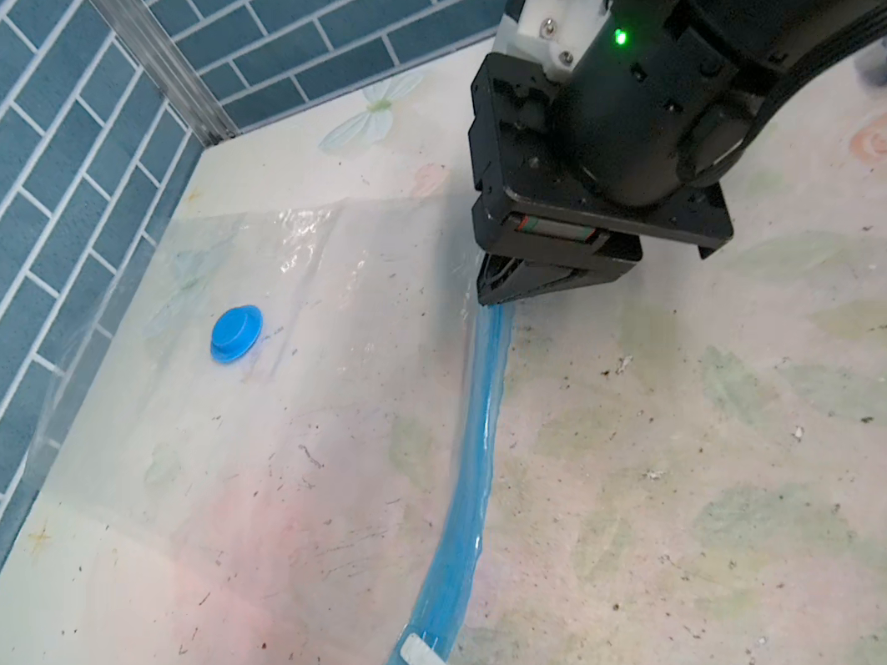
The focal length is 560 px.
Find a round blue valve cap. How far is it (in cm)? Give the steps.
Position in the image: (235, 333)
Edges: (217, 360), (252, 305)
Span in the image = sqrt((252 - 217)**2 + (360 - 305)**2) = 65 px
Physical span ~ 5.0 cm
Distance = focal length * physical span / span in the image = 560 * 5.0 / 65 = 43.1 cm
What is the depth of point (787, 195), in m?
0.286
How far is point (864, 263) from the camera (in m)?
0.254
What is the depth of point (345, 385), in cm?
37.5
